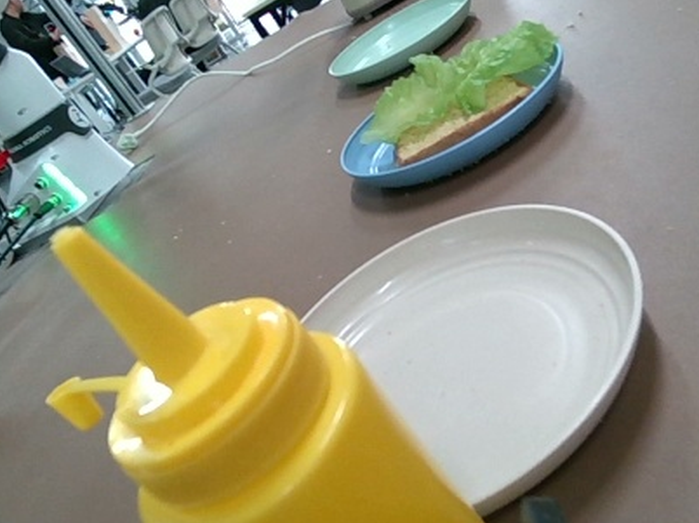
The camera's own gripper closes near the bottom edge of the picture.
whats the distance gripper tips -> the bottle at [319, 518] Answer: ~61 mm
